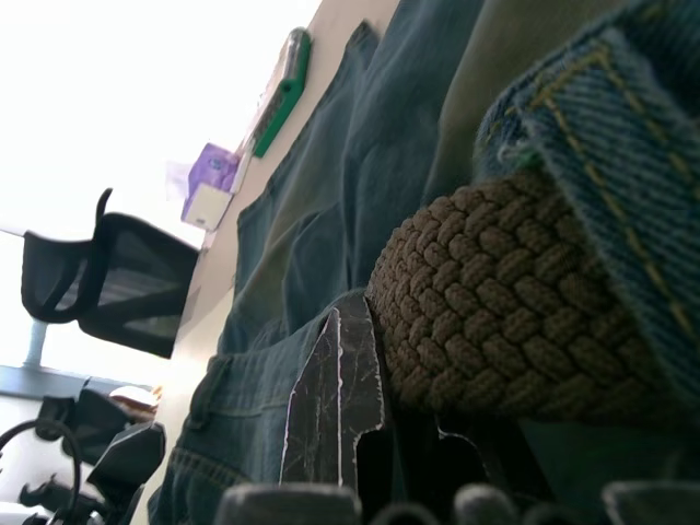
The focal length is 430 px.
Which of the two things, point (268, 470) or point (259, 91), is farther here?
point (259, 91)

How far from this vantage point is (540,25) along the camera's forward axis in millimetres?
140

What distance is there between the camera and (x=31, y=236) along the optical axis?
3.184 ft

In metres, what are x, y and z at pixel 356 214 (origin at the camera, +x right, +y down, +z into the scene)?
(0.001, -0.024, 0.213)

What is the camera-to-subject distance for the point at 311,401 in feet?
0.21

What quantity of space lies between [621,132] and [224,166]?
0.76 metres

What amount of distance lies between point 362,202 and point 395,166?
0.082 feet

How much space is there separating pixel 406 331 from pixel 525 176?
2.9cm

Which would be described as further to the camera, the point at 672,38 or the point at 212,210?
the point at 212,210

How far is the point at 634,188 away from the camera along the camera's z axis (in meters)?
0.06

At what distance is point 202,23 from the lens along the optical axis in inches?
31.55

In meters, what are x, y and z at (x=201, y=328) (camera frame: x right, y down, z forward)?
(-0.209, 0.090, 0.585)

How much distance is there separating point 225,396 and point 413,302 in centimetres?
23.1

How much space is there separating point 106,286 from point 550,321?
1.26 m

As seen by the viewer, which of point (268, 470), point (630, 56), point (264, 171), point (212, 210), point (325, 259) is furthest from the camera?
point (212, 210)

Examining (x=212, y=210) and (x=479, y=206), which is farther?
(x=212, y=210)

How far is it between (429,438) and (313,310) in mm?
185

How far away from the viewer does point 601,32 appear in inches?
2.28

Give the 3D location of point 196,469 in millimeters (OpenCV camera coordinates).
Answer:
(-93, 122, 251)

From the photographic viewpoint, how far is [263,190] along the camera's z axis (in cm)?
53.9

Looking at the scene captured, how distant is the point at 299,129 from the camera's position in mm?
476

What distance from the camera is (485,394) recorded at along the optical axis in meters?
0.06

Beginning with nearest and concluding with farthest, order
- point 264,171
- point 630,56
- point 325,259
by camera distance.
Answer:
point 630,56 < point 325,259 < point 264,171
